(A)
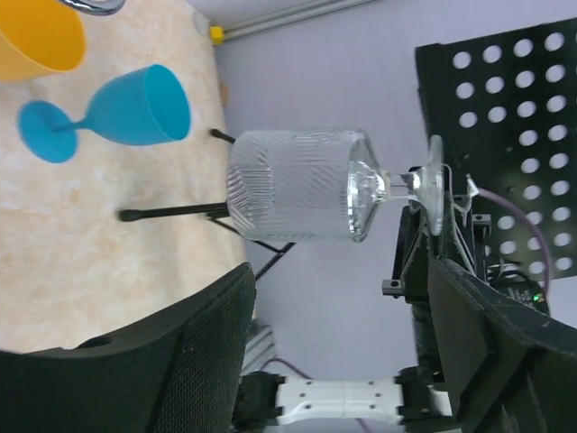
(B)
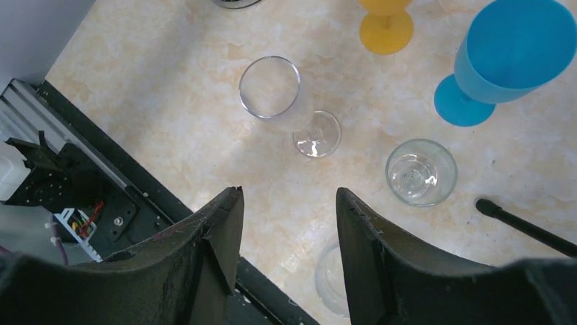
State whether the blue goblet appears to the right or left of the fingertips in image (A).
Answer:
left
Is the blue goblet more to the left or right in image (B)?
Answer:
right
